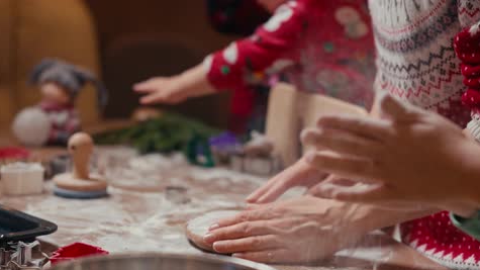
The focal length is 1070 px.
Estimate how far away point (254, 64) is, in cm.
184.0
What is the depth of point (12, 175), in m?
1.582
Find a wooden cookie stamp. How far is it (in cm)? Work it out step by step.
Location: (80, 172)
Endpoints: (80, 132), (80, 197)
Size in pixels = 197 − 132 = 65 px
Real size ≈ 9.6 cm
Depth = focal length × real size / size in pixels = 1070 × 9.6 / 65 = 158.0 cm
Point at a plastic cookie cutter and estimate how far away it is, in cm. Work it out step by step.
Location: (75, 252)
Endpoints: (50, 257), (106, 251)
Size in pixels = √((106 − 50)² + (257 − 251)²) = 56 px
Real size ≈ 6.6 cm
Depth = focal length × real size / size in pixels = 1070 × 6.6 / 56 = 126.1 cm
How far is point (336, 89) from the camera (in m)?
1.859
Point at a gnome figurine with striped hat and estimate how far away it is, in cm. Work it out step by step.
Location: (55, 103)
Endpoints: (28, 145), (78, 67)
Size in pixels = √((78 − 28)² + (145 − 67)²) = 93 px
Real size ≈ 17.5 cm
Depth = focal length × real size / size in pixels = 1070 × 17.5 / 93 = 201.3 cm
